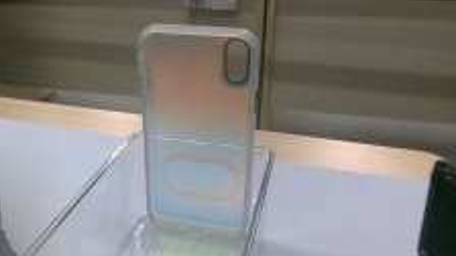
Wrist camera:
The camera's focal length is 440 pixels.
The real width of the translucent phone case is roughly 7.2 centimetres.
